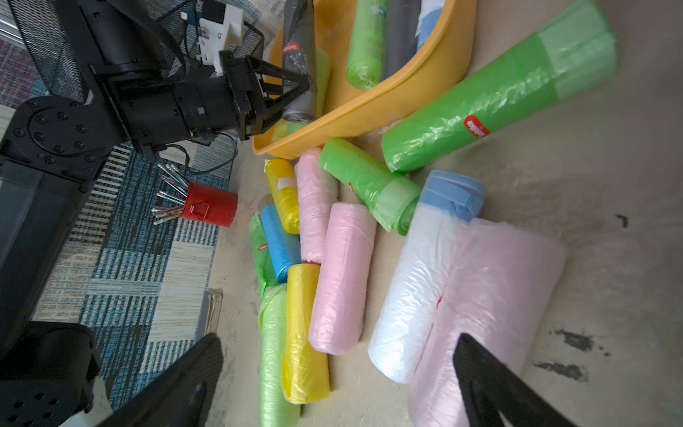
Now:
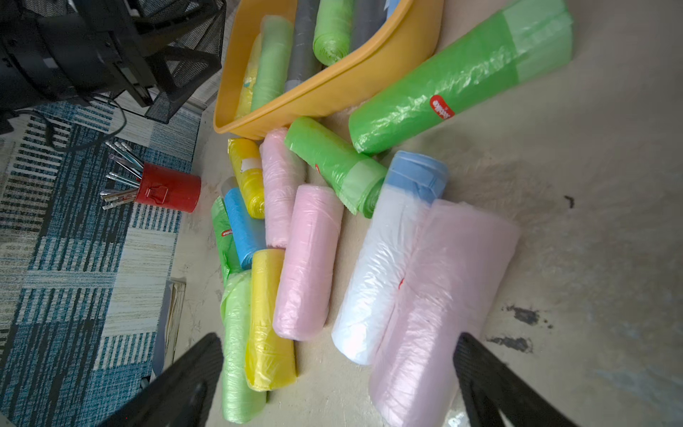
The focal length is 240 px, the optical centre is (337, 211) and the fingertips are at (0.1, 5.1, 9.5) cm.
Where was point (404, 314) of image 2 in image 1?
[443, 334]
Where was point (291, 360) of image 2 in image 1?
[325, 374]
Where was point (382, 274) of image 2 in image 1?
[419, 292]
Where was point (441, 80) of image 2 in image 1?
[476, 101]
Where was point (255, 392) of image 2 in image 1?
[292, 405]
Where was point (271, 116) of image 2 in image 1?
[306, 138]
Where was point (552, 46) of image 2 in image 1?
[593, 65]
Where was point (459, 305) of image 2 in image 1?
[503, 327]
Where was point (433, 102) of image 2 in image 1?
[468, 122]
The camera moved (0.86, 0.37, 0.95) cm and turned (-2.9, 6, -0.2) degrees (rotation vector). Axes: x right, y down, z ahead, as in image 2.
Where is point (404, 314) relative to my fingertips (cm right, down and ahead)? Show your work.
Match in image 1: (443, 334)
Lens distortion: small
With the camera's turn undone = (443, 334) rotated by (2.9, -6, 0.2) degrees = (412, 315)
Parallax in x = 412 − 404 = 8 px, too small to triangulate
Depth ≈ 15.1 cm
Right of the camera ≈ 4.2 cm
Down from the camera ≈ 6.0 cm
Offset = (right, down, depth) − fingertips = (4.2, 6.0, 15.1) − (0.1, 5.1, 9.5) = (4.1, 0.9, 5.6) cm
Between the fingers? no
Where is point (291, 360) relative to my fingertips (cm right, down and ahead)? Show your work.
Match in image 1: (325, 374)
Lens distortion: small
With the camera's turn undone = (325, 374) rotated by (2.9, -6, 0.2) degrees = (300, 358)
Parallax in x = 300 − 291 = 9 px, too small to triangulate
Depth ≈ 25.8 cm
Right of the camera ≈ -4.9 cm
Down from the camera ≈ 14.9 cm
Offset = (right, down, depth) − fingertips = (-4.9, 14.9, 25.8) − (0.1, 5.1, 9.5) = (-5.0, 9.8, 16.3) cm
Between the fingers? no
